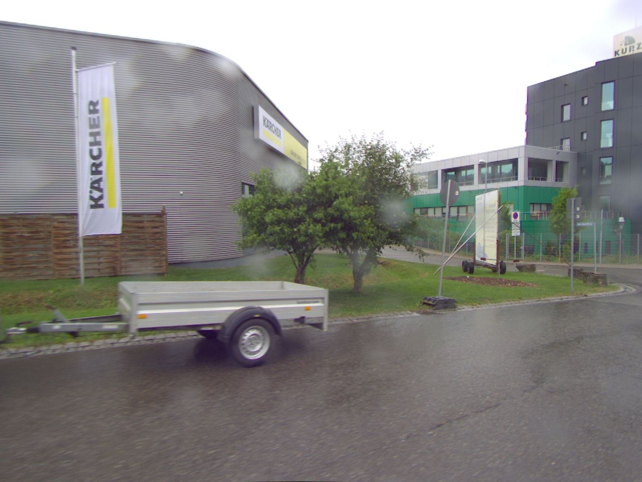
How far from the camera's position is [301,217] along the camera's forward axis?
9.10 metres

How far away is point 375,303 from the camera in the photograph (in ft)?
30.3

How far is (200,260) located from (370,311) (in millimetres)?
8603

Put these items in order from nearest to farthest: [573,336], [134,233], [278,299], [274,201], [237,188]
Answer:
[278,299] → [573,336] → [274,201] → [134,233] → [237,188]

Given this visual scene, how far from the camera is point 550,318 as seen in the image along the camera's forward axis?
817cm

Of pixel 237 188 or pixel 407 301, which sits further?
pixel 237 188

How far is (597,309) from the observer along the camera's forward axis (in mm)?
9601

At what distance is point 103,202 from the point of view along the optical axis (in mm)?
9762

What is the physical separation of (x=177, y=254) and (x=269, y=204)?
6877 mm

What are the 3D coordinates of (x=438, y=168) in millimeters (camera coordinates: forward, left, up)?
(53486, -15560, 9229)

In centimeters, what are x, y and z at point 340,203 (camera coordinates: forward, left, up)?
(840, -39, 77)

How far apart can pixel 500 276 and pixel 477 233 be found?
19.3 ft

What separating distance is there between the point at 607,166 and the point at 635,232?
7616 millimetres

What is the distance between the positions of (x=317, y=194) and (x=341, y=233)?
1045 millimetres

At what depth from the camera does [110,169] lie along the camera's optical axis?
970cm

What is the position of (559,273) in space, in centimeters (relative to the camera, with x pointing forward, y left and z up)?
(1932, -1121, -149)

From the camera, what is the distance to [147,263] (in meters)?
11.9

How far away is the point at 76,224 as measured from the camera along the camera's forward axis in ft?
36.3

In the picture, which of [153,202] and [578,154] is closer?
[153,202]

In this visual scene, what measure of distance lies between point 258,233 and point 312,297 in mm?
3593

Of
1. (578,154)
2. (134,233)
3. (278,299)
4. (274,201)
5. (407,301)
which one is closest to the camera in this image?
(278,299)

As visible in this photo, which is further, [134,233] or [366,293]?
[134,233]

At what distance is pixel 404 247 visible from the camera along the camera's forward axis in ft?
36.5
